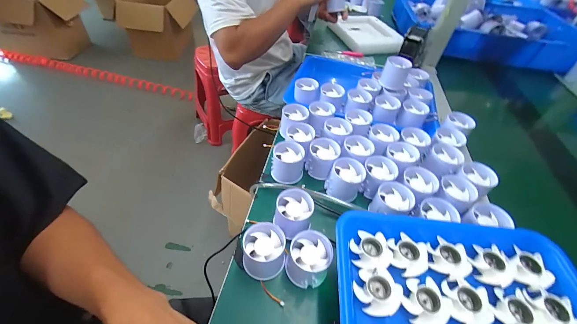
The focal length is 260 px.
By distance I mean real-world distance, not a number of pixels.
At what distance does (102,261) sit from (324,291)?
0.255 m

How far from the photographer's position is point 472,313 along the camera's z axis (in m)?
0.240

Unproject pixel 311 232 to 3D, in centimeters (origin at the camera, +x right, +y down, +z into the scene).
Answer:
(2.9, 8.9, 32.4)

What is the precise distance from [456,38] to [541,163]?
0.433m

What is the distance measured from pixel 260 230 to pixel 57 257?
0.683 ft

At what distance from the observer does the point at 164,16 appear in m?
1.956

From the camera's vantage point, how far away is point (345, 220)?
299 millimetres

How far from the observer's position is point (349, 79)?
731 millimetres

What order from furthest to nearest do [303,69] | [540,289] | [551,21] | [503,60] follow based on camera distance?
[551,21] → [503,60] → [303,69] → [540,289]

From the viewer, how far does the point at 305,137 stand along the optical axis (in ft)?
1.577

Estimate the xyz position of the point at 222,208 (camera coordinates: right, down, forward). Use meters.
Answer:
(-0.239, 0.169, 0.934)

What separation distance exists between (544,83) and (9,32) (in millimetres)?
3103

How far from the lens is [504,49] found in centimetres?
80.1

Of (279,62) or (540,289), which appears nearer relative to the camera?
(540,289)

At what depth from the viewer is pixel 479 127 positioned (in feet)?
3.385

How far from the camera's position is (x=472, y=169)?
1.411ft

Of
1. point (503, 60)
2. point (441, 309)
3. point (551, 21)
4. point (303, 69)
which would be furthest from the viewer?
point (551, 21)

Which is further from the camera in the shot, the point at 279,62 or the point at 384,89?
the point at 279,62

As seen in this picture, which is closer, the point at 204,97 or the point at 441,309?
the point at 441,309

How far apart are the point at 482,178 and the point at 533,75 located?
28.19 inches

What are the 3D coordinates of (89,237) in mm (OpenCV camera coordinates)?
(-229, 86, 296)

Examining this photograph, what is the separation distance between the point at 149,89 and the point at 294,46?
1219 mm

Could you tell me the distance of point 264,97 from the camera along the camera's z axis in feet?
3.207
